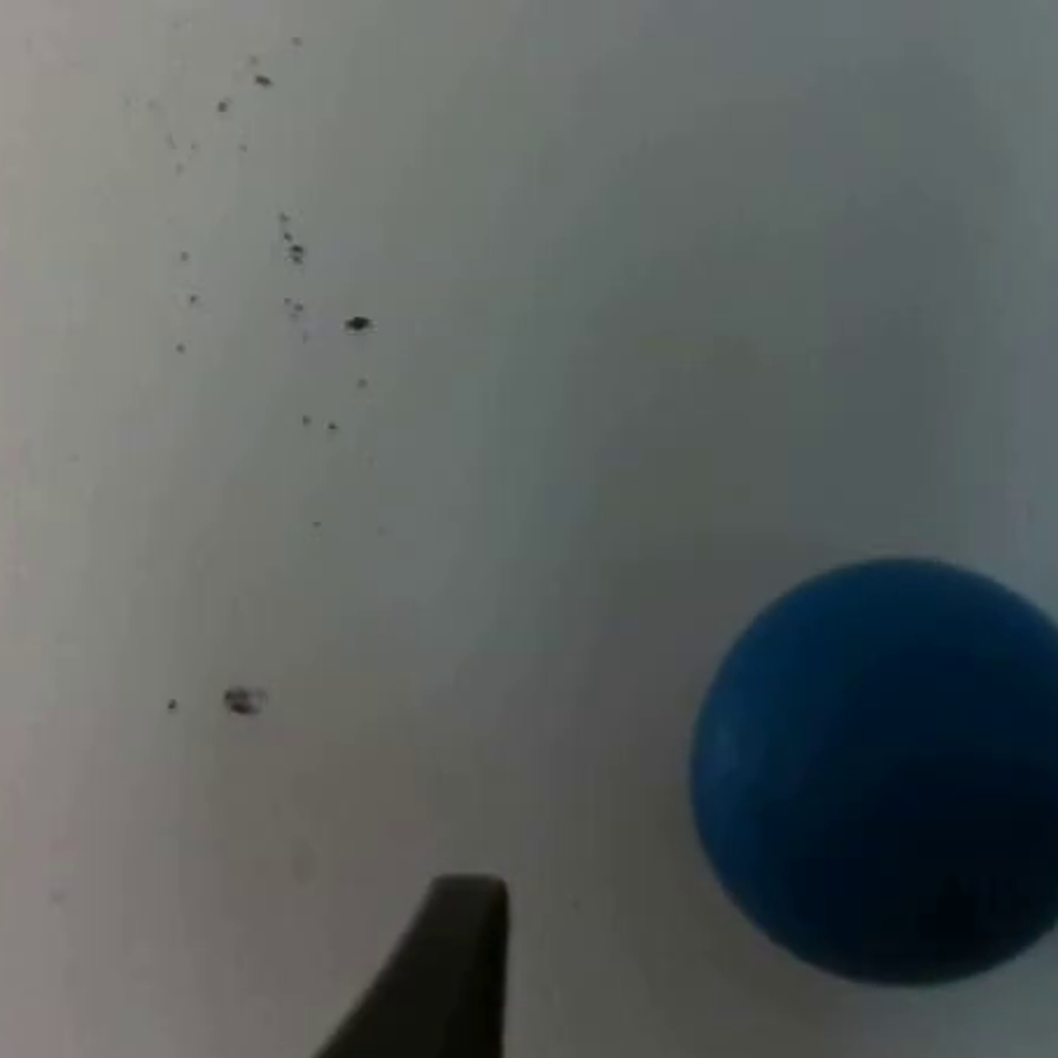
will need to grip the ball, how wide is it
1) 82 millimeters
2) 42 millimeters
2) 42 millimeters
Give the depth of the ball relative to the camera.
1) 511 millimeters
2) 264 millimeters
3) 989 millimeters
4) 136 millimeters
4) 136 millimeters
